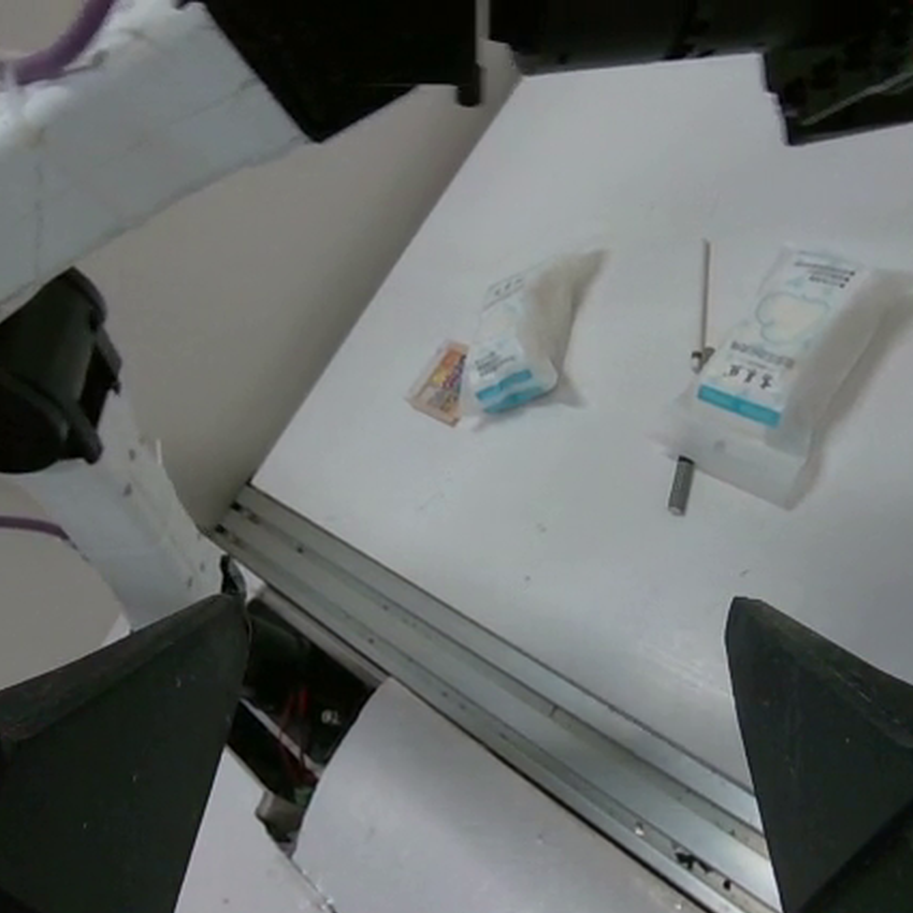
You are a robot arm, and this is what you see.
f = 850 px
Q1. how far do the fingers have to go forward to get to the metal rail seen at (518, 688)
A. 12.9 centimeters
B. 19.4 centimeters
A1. B. 19.4 centimeters

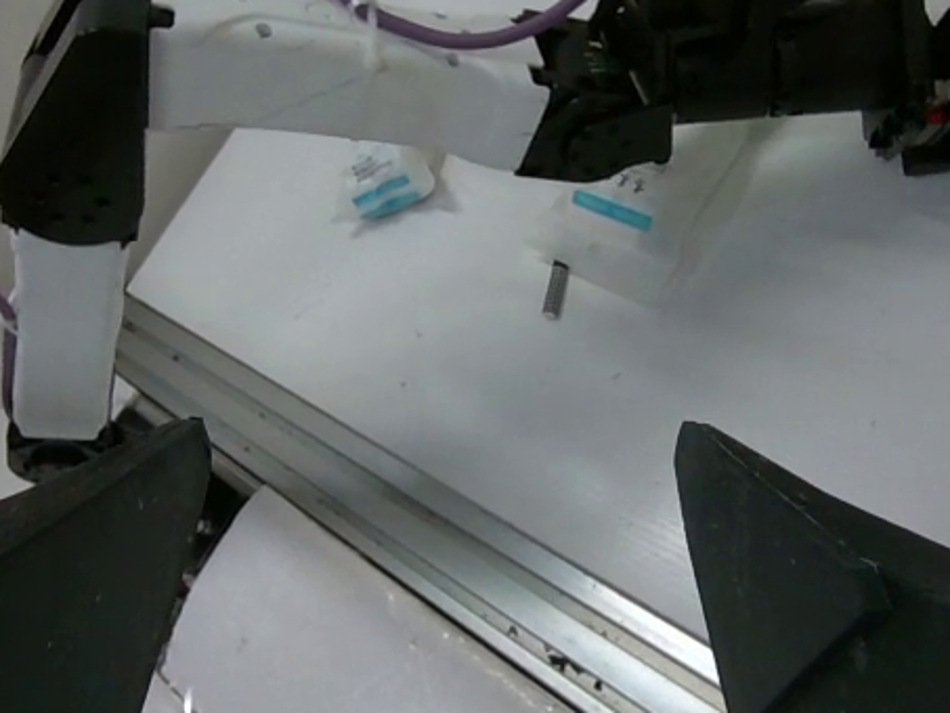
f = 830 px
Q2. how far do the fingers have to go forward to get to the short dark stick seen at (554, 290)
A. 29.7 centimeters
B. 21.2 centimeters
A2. A. 29.7 centimeters

